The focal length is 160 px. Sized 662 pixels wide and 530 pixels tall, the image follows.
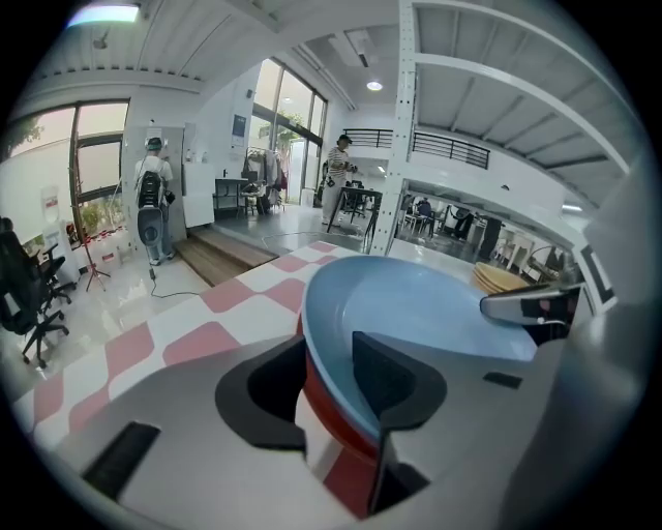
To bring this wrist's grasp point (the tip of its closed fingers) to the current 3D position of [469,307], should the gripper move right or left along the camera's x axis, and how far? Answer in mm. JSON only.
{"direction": "right", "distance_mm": 165}

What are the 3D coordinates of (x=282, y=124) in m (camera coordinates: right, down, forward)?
(-1.329, -3.879, 3.541)

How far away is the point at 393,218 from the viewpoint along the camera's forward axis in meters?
0.464

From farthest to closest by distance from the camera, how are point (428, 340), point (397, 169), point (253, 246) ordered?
point (253, 246) > point (397, 169) > point (428, 340)

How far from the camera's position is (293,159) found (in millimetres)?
4929

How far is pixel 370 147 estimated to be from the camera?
5.673 meters

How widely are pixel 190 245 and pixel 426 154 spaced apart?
24.341ft

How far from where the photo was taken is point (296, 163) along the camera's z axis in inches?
194.88

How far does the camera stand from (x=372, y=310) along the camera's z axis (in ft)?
0.511

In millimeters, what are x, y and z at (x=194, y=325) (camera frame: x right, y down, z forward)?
(-151, 74, 136)

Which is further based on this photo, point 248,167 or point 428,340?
point 248,167

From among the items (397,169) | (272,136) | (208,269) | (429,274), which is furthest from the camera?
(272,136)

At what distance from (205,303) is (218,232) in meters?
2.538

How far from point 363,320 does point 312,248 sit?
27.5cm

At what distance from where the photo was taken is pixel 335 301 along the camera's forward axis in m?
0.143

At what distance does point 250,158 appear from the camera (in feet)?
9.609

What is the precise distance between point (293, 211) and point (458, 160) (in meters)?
6.193

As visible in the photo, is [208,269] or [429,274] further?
[208,269]

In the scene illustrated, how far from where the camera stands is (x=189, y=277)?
1.353 meters

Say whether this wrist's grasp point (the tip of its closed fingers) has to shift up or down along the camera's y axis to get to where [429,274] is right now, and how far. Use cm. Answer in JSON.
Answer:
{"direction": "up", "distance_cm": 3.3}

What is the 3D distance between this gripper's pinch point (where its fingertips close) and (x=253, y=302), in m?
0.136

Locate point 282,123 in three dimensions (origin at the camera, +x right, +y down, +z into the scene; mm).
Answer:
(-1329, -3909, 3527)

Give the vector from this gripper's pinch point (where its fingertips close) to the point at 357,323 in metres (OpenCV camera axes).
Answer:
(0.019, 0.007, 0.032)

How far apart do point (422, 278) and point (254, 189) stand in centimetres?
383.1

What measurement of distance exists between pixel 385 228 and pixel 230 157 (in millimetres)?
3567

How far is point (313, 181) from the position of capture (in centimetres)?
561.3
